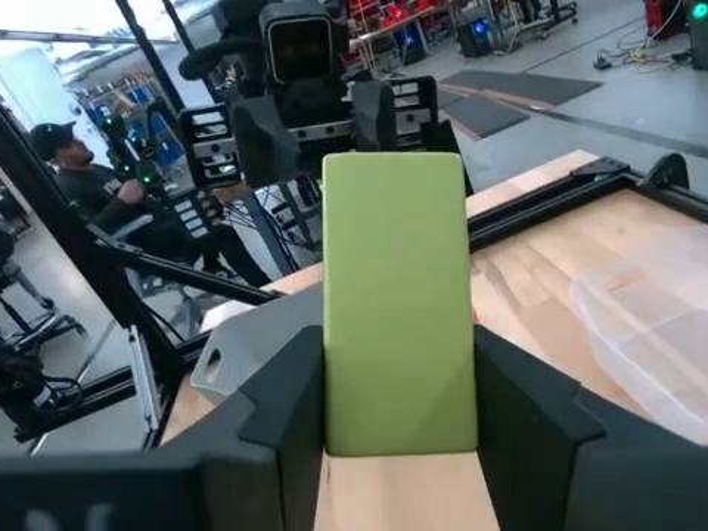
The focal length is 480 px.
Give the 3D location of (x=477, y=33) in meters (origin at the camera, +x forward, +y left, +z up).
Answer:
(5.826, -1.520, 2.864)

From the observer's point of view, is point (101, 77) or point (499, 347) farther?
point (101, 77)

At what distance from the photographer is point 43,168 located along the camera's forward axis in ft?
1.95

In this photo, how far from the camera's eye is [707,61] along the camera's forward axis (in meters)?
3.08

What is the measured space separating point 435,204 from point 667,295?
483 millimetres

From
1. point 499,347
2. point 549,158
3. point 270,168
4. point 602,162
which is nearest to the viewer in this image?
point 499,347

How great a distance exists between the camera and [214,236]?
2053 millimetres

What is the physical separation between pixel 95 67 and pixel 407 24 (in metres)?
3.76

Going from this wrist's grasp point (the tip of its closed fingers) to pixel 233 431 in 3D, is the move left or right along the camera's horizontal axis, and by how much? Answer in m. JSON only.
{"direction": "left", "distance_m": 0.026}

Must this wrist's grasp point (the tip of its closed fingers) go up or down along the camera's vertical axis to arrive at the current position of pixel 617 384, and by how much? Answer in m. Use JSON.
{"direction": "down", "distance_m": 0.085}

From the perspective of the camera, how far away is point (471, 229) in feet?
2.38

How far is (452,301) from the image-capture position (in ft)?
0.30

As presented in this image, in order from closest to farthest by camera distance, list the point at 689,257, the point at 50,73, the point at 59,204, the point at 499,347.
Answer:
the point at 499,347
the point at 689,257
the point at 59,204
the point at 50,73

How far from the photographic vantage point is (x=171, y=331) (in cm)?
77.9

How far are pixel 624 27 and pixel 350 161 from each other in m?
5.95

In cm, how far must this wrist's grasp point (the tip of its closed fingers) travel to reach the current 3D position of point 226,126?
27.8

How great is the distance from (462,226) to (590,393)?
38mm

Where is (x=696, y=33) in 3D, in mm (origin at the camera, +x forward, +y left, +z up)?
(3087, -2253, 1524)

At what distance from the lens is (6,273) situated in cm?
343.2

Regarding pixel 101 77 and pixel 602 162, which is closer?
pixel 602 162

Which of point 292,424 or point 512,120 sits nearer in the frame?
point 292,424

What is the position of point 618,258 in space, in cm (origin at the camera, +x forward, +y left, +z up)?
(55.2, -30.8, 0.8)

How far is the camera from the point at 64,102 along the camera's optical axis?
422.2 centimetres

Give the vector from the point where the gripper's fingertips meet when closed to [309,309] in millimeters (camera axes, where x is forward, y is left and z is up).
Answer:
(513, 69, -39)

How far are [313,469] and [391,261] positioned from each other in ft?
0.13

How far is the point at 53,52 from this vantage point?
163.22 inches

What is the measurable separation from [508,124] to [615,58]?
1.31m
